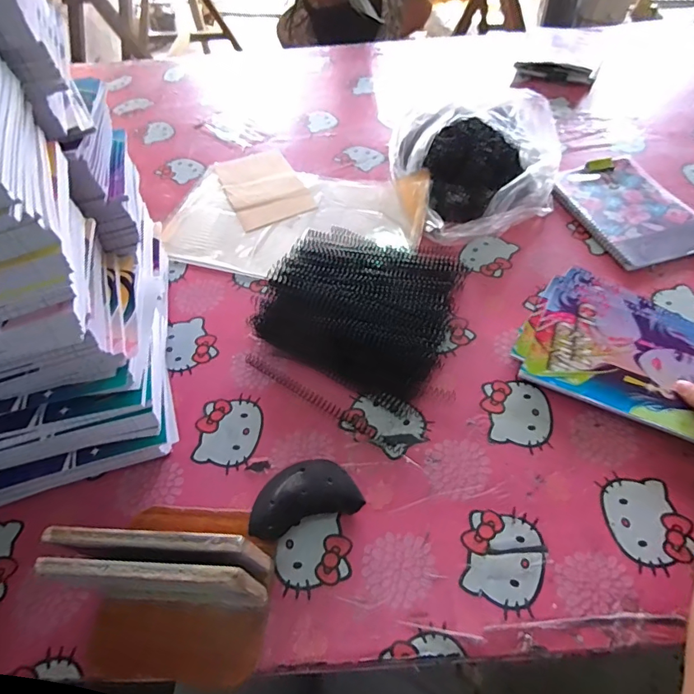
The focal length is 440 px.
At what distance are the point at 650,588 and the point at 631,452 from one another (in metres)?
0.126

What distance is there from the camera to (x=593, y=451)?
45.2 cm

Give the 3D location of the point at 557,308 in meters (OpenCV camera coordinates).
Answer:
(0.259, -0.047, 0.536)

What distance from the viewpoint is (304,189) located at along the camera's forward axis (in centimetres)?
73.4

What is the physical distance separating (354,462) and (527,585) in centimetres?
19.3

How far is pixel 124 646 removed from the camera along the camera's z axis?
0.381 meters

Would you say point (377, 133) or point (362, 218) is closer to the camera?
point (362, 218)

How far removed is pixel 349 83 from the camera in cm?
95.1

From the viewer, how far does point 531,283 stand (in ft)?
1.924

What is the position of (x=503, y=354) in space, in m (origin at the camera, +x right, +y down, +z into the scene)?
(0.189, 0.009, 0.525)

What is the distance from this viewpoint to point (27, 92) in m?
0.340

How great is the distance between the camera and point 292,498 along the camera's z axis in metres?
0.414

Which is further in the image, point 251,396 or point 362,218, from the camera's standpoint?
point 362,218

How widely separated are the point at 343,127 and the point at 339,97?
119 mm

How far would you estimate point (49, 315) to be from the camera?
331mm

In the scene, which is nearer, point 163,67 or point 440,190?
point 440,190

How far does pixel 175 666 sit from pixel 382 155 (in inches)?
30.11

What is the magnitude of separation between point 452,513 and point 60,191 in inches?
17.08

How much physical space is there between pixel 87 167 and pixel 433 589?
1.631 ft

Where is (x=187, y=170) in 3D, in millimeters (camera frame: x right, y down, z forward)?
(-283, -315, 793)

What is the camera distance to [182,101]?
954 mm

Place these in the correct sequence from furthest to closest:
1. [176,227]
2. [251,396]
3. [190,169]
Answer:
[190,169], [176,227], [251,396]

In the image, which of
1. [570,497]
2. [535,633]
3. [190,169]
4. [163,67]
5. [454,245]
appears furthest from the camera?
[163,67]
